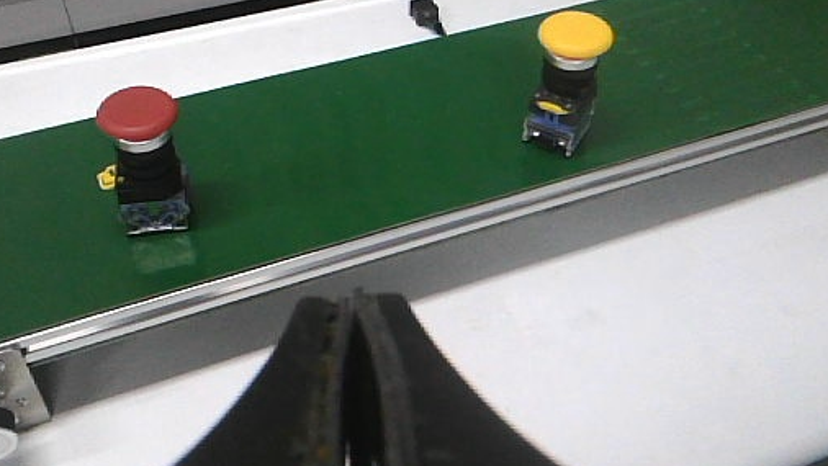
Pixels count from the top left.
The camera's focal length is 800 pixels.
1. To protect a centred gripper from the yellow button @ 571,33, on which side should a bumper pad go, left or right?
Right.
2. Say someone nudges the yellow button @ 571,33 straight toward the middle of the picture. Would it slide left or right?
Left.
